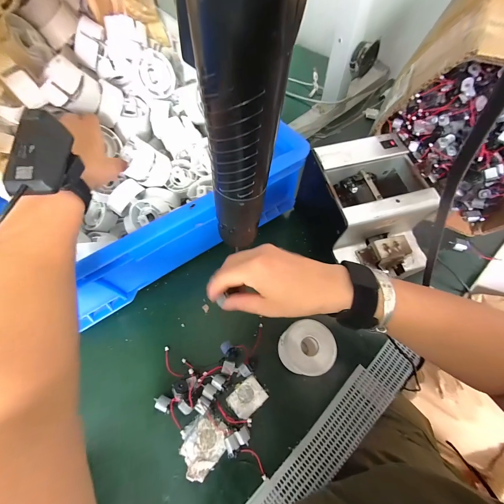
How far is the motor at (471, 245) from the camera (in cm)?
40.2
